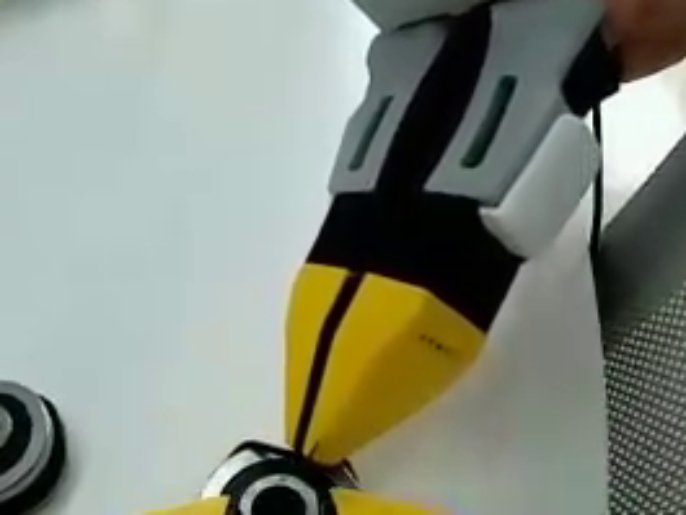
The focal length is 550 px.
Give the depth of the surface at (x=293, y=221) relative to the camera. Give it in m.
about 0.235 meters
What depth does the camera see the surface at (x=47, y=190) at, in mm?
about 252 millimeters
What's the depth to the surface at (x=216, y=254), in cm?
about 21.7 centimeters
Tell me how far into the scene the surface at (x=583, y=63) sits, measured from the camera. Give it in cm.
about 11.3 centimeters
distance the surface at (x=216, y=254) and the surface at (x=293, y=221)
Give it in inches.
about 1.5 inches
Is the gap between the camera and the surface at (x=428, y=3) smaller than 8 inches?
yes
